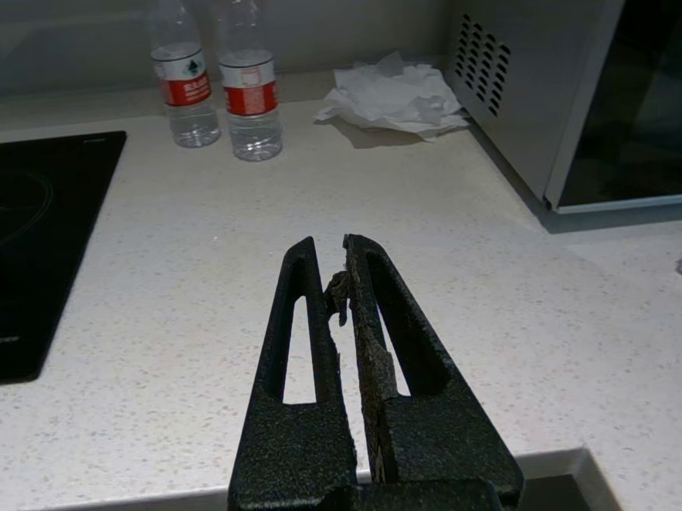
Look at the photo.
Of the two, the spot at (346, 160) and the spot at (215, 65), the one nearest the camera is the spot at (346, 160).
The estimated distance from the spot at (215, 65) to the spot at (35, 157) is 0.277 m.
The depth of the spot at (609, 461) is 0.331 m.
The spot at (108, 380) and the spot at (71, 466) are 0.070 m apart.
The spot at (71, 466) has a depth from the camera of 0.319 m.
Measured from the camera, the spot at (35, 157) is 0.635 m away.
